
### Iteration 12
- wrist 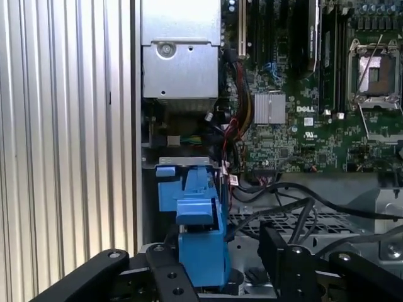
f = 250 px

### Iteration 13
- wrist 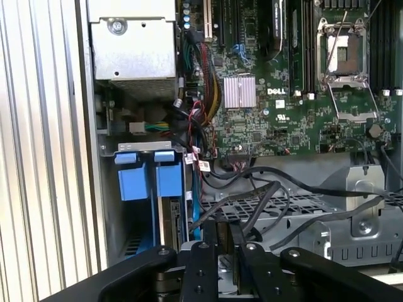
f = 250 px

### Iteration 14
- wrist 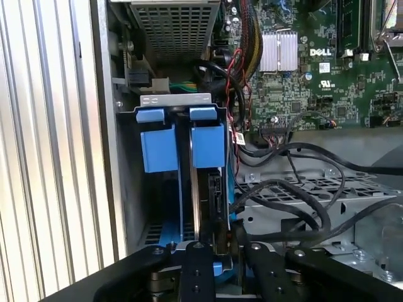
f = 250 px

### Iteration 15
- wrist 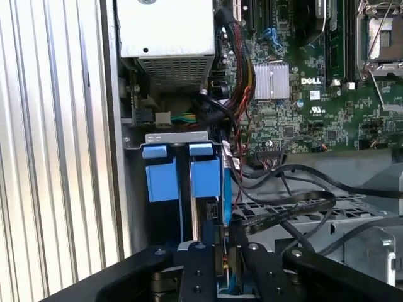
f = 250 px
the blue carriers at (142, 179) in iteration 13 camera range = 210 mm.
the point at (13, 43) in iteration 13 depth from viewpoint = 329 mm.
